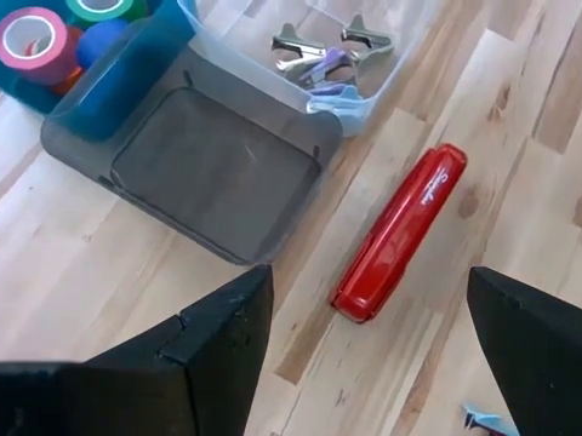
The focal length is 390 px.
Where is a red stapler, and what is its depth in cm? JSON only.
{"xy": [401, 234], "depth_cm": 31.4}
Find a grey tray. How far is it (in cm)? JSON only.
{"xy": [212, 164], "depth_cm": 37.1}
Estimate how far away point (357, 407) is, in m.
0.33
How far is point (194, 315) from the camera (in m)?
0.07
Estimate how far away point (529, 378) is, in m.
0.08
